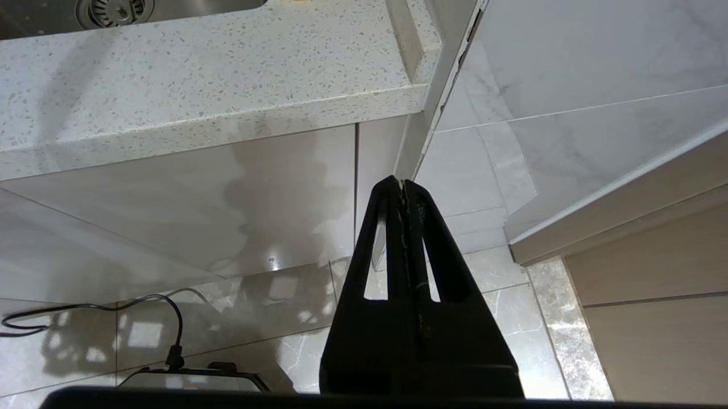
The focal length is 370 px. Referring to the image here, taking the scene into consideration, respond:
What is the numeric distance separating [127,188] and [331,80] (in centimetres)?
22.1

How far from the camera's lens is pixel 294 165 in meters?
0.36

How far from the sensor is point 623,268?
781mm

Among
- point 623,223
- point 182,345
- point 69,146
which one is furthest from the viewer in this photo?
point 182,345

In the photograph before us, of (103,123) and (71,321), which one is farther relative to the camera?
(71,321)

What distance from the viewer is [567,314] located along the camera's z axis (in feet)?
3.18

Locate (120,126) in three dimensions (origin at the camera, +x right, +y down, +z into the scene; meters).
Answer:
(-0.169, -0.053, 0.251)

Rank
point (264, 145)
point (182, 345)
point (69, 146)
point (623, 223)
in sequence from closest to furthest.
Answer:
point (69, 146) < point (264, 145) < point (623, 223) < point (182, 345)

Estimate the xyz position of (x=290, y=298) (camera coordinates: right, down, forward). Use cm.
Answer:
(-19.5, 23.9, 92.7)

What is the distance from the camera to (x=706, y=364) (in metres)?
0.68

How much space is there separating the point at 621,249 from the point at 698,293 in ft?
0.48

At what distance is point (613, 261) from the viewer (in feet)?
2.62

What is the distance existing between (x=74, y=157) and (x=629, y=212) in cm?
73.6

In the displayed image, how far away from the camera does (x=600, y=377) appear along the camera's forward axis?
0.94m

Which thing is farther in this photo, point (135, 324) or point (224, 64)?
point (135, 324)

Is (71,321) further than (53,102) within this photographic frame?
Yes

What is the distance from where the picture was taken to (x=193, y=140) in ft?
0.88

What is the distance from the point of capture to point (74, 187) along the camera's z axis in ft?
1.05

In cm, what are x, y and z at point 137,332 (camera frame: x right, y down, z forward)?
(-56.2, 31.4, 89.2)

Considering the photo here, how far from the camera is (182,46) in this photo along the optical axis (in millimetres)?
274

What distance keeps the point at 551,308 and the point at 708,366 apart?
1.078 ft

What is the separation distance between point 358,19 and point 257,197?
0.22 metres

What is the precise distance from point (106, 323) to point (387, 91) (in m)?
0.98
